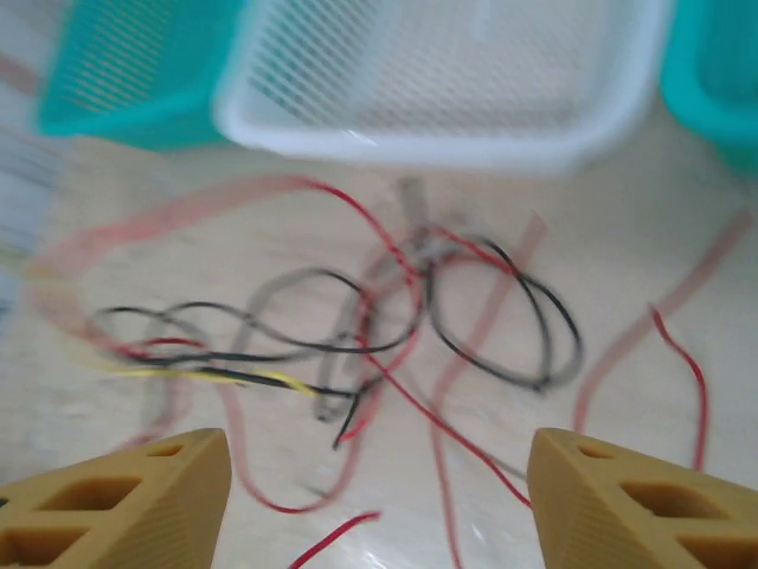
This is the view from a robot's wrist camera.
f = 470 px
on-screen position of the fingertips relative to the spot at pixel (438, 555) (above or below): Above.
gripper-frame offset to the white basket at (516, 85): 10 cm right, 5 cm up and 30 cm forward.
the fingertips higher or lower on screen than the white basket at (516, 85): Lower.
